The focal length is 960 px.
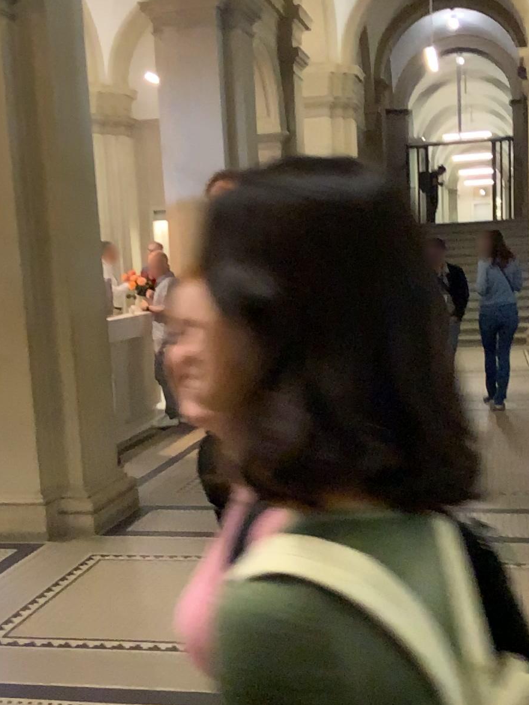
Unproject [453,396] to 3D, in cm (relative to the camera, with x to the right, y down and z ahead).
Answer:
(16, 4, 78)

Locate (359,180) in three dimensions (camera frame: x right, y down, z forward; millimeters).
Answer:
(79, -143, 796)

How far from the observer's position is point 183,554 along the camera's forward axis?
16.3 ft

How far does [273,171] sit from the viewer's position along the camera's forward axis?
0.82 metres

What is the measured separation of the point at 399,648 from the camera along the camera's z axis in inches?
27.6

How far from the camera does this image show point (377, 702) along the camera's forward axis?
0.69 meters

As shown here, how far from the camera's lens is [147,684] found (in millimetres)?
3605

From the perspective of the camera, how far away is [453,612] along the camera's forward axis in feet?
2.37

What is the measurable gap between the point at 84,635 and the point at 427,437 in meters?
3.64

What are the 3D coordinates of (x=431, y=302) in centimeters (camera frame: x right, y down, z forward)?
(13, -4, 76)

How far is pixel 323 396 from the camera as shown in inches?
29.6

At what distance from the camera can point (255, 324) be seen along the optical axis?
31.3 inches

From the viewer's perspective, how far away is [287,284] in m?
0.77
